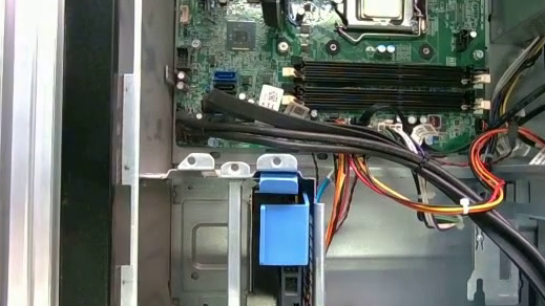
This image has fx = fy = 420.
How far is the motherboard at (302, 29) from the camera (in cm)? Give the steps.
True span ~ 24.5 cm
Endpoints: (176, 29), (485, 29)
Span in the image = 485 - 176 = 309 px
Depth = focal length * true span / span in the image = 420 * 24.5 / 309 = 33.3 cm
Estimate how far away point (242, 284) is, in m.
0.181
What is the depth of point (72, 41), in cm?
15.6
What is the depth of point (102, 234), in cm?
15.6
